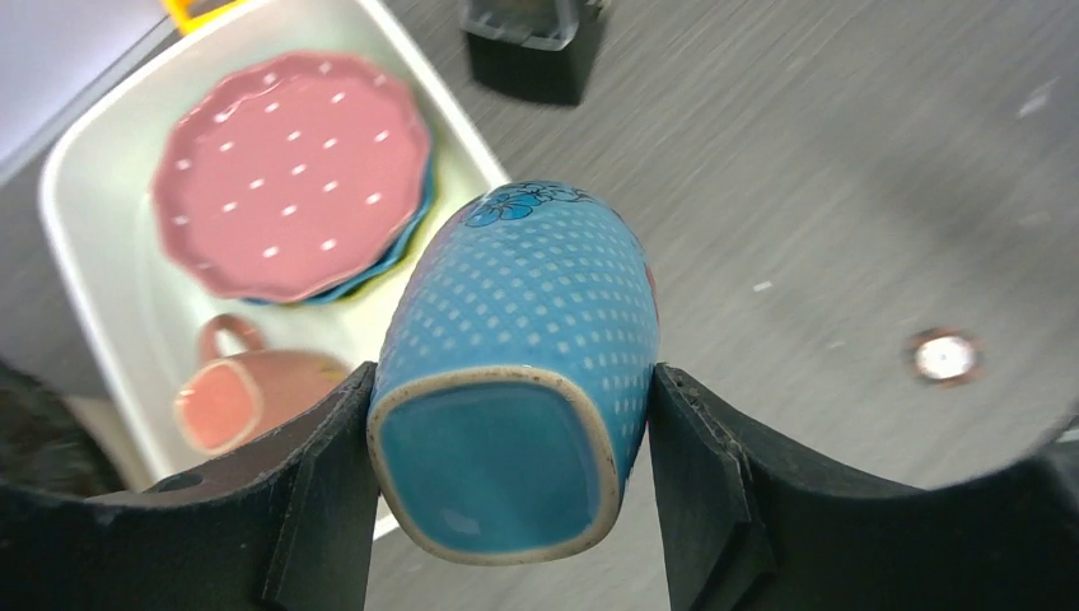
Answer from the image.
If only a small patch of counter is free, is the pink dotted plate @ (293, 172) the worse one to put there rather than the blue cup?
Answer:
yes
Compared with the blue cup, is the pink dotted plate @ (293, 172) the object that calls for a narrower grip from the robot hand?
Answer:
no
